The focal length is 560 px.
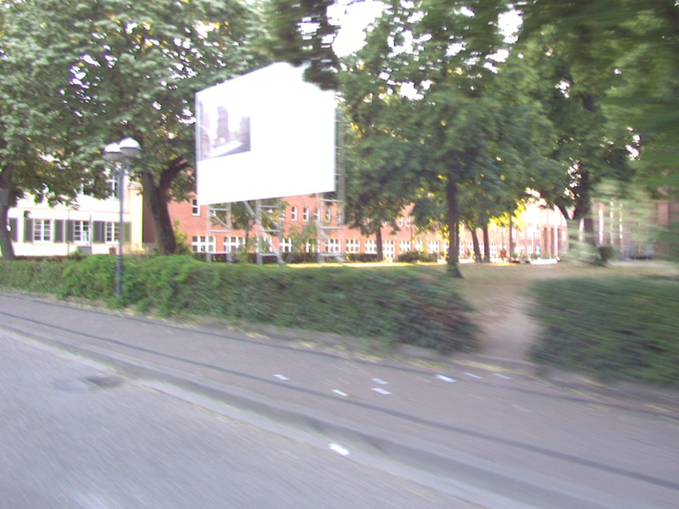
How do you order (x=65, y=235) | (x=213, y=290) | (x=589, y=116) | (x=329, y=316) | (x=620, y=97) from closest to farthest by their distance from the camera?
(x=620, y=97), (x=329, y=316), (x=213, y=290), (x=589, y=116), (x=65, y=235)

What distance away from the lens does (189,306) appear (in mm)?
11336

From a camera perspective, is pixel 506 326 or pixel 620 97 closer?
pixel 620 97

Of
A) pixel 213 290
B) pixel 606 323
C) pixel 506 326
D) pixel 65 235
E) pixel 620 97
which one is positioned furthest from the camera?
pixel 65 235

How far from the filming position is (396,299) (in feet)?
23.5

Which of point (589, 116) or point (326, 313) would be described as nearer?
point (326, 313)

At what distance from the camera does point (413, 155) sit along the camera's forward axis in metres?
16.7

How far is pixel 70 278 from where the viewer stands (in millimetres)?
16019

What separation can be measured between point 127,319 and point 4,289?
428 inches

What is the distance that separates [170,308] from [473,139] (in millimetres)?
9482

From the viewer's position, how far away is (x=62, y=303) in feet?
50.8

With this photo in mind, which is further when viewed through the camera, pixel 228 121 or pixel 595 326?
pixel 228 121

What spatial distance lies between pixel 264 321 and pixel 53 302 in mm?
9296

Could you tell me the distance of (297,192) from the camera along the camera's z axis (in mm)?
10789

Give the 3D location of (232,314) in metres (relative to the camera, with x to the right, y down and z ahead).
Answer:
(-1.88, 1.03, 10.20)

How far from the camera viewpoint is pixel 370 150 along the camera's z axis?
17.8 m

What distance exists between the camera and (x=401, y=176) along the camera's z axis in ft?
51.0

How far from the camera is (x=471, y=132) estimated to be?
15145 millimetres

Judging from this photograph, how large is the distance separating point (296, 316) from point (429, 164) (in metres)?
8.54

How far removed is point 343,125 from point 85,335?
5776 mm

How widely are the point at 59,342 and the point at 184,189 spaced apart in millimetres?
19026

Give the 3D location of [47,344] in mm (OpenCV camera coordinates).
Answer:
(-4631, 1384, 9463)

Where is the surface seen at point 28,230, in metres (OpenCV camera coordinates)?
(-20.68, -1.60, 39.50)
